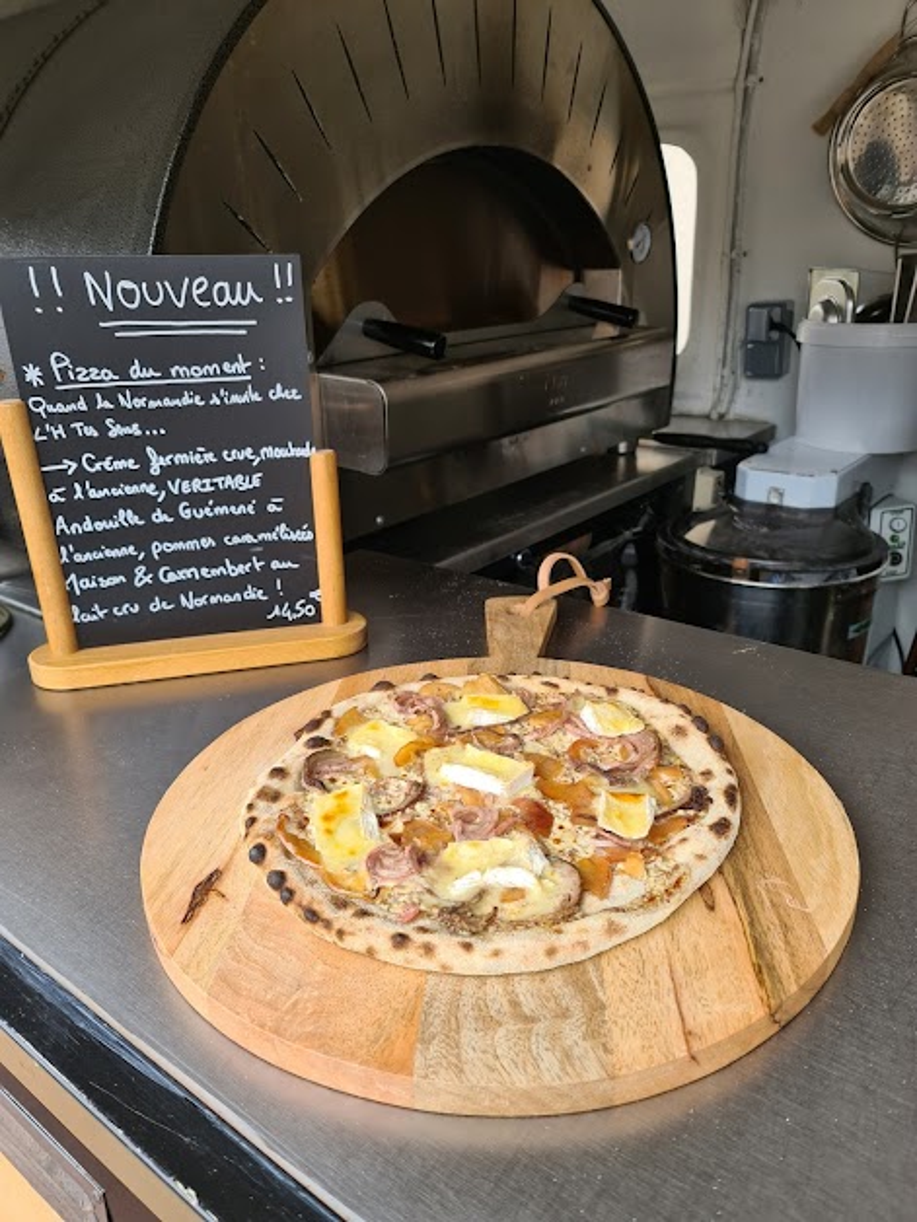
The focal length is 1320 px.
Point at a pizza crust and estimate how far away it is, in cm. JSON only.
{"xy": [501, 940], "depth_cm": 79.2}
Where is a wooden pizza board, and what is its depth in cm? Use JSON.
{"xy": [532, 1014], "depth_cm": 75.9}
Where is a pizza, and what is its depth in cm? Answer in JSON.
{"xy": [493, 822], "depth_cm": 88.6}
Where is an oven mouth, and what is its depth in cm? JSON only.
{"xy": [464, 248], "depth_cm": 172.7}
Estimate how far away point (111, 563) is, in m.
1.090
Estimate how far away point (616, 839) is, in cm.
87.3
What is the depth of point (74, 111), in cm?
120.6
